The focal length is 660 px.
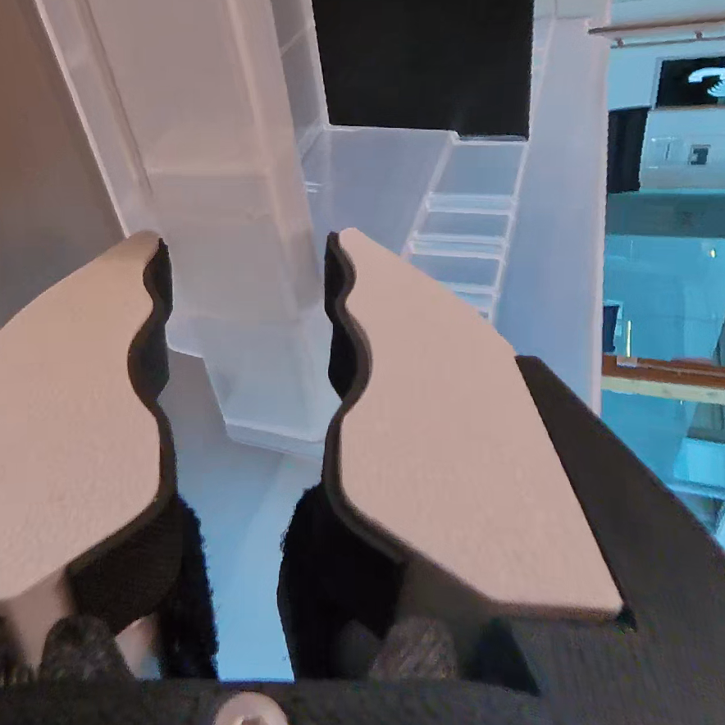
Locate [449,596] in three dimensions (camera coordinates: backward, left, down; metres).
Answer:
(-0.070, -0.007, 0.022)

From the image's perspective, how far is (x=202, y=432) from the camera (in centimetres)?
19.7

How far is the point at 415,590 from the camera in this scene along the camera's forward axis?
0.072 m

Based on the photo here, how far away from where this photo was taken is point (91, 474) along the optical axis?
73 millimetres

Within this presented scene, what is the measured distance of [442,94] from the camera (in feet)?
0.740

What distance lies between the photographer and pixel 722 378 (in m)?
4.470

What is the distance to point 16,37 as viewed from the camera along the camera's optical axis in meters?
0.107

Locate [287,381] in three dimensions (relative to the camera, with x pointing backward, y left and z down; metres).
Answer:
(-0.141, 0.018, 0.003)

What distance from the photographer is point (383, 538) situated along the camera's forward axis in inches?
2.89

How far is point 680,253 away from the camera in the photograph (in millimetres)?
5419

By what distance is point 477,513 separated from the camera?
7.8cm

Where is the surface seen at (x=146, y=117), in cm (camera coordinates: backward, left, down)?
(-10.4, 3.7, -4.2)
